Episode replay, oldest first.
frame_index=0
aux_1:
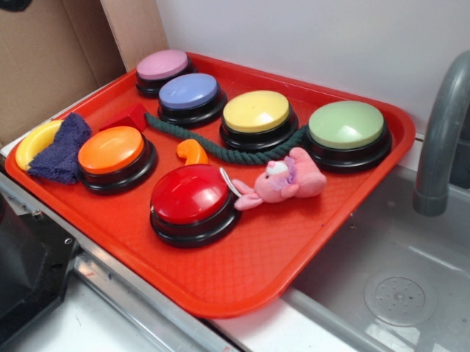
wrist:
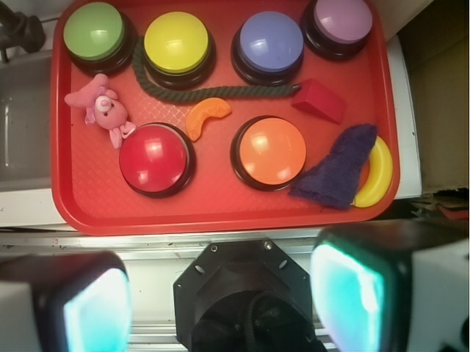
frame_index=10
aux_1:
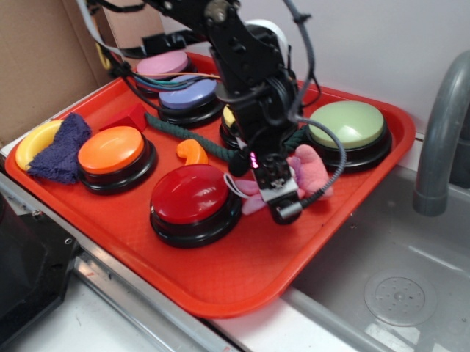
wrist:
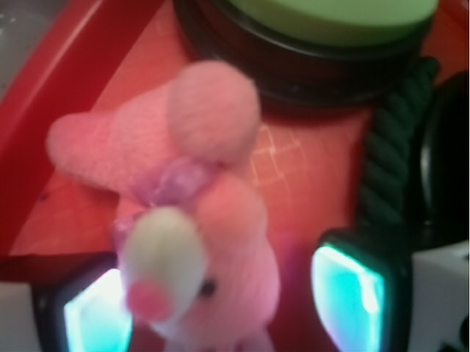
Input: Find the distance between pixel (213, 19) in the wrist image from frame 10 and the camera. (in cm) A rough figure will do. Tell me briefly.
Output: Depth: 7 cm.
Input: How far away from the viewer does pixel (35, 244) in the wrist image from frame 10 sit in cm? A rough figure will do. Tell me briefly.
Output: About 7 cm.
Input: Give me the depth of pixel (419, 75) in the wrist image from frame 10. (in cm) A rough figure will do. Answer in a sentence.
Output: I'd estimate 7 cm.
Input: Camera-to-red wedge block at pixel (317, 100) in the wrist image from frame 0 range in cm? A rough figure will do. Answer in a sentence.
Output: I'd say 27 cm.
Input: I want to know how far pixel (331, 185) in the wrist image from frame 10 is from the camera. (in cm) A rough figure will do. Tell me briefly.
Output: Estimated at 8 cm.
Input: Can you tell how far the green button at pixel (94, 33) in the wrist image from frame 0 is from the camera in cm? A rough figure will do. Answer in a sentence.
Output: It's about 25 cm away.
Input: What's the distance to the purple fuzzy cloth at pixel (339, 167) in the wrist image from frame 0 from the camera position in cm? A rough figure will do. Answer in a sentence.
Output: I'd estimate 26 cm.
